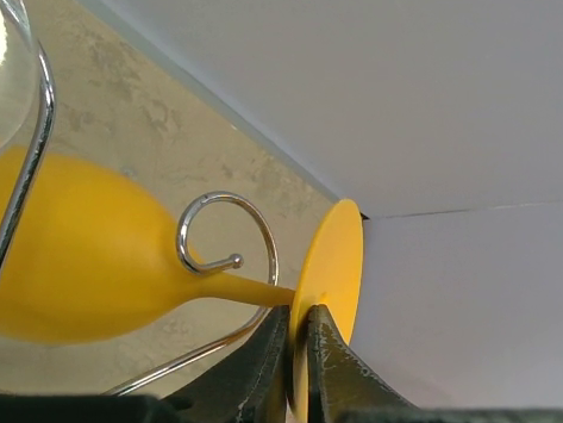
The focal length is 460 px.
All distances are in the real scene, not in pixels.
range pixel 188,110 to pixel 173,337 - 287 millimetres
range pixel 517,330 to pixel 382,8 - 589 millimetres
range pixel 125,235 to pixel 263,79 - 507 millimetres
lens-to-pixel 517,330 distance - 763 millimetres
distance from camera to pixel 173,337 - 559 millimetres
pixel 125,235 depth estimate - 160 millimetres
measured depth of pixel 231,231 - 658 millimetres
relative depth pixel 188,110 wrt pixel 382,8 - 132 millimetres
